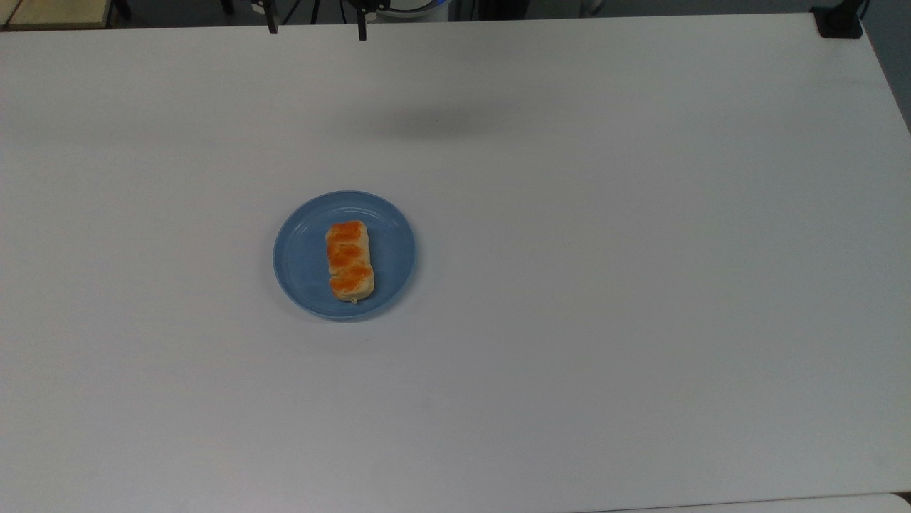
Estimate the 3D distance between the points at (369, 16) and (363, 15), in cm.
0.6
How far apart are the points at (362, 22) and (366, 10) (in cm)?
2.1
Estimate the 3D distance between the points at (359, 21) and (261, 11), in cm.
9.9
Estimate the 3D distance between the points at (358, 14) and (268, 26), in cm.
9.6
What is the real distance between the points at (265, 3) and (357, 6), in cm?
9.3
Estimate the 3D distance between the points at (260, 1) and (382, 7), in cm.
11.9
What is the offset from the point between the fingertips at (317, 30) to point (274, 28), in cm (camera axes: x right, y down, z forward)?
-4.3, 0.1, -0.9
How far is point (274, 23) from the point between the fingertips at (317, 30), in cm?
4.4
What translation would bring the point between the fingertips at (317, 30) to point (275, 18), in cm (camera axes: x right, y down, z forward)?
-4.3, -1.0, -0.7
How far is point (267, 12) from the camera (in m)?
0.64
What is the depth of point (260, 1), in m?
0.62
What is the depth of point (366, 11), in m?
0.63
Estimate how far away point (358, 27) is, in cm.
65.0
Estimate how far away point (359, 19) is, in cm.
64.1
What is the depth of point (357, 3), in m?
0.62
